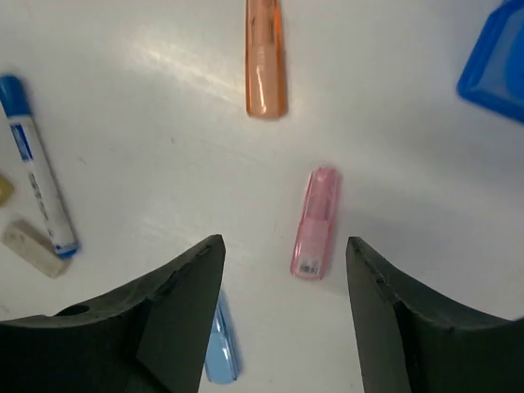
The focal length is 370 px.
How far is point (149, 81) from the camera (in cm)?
26.7
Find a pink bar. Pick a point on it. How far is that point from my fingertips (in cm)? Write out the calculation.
Where the fingertips would meet: pixel (283, 245), depth ≈ 14.9 cm
Pink bar: pixel (315, 224), depth ≈ 27.4 cm
Ahead = object depth - fingertip depth = 27.4 - 14.9 = 12.5 cm
Right of the fingertips ≈ 1.9 cm
Down from the fingertips ≈ 0.1 cm
Straight-line distance = sqrt(ahead^2 + right^2 + down^2) = sqrt(12.5^2 + 1.9^2 + 0.1^2) = 12.6 cm
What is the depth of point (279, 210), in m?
0.28
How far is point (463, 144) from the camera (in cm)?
25.7
